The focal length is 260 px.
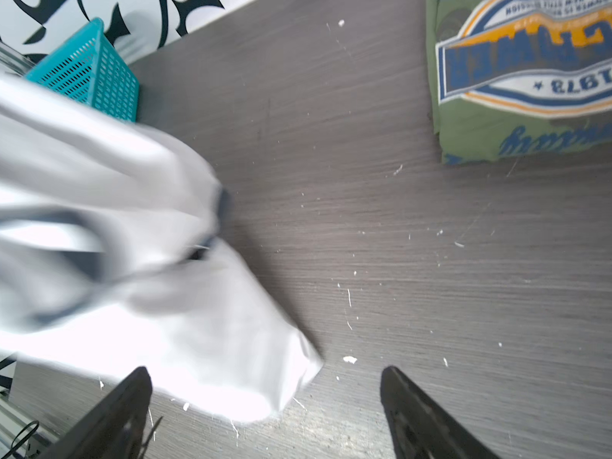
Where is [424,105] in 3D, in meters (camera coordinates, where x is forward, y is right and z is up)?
(0.293, 0.122, 0.123)

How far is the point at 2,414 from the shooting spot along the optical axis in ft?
1.60

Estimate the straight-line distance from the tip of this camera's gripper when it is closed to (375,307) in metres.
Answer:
0.20

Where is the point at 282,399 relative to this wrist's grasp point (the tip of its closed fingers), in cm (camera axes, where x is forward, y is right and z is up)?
(16.9, -1.2, -11.3)

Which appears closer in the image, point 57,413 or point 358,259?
point 358,259

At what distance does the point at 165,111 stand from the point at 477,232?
1.711 feet

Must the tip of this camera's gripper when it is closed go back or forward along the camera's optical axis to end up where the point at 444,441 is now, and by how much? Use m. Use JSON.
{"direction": "back", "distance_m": 0.025}

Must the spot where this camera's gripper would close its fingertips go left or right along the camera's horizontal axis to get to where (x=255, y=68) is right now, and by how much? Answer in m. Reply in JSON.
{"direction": "left", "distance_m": 0.068}

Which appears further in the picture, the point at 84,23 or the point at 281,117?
the point at 84,23

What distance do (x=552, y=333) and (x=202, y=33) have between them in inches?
24.48

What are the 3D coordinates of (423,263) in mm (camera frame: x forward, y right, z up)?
(263, 109, -31)

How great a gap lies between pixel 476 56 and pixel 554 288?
193 millimetres

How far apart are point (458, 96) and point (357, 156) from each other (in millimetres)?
101

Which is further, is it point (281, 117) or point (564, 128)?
point (281, 117)

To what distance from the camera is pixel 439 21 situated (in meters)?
0.28

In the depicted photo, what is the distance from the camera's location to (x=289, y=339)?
0.27 m

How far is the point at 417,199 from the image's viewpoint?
0.28 m

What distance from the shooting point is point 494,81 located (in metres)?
0.24

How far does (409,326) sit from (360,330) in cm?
4.5

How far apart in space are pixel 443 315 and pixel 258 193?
243 millimetres

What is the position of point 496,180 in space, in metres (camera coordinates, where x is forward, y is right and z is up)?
(0.257, 0.168, 0.041)

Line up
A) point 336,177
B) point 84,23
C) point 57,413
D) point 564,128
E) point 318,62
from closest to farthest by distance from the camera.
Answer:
point 564,128, point 336,177, point 318,62, point 57,413, point 84,23

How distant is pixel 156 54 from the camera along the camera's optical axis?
20.42 inches

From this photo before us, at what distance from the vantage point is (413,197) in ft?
0.91

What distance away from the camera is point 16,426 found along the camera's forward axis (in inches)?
18.02

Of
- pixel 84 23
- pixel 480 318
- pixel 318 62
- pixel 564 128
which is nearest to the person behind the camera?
pixel 564 128

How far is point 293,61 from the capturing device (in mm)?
371
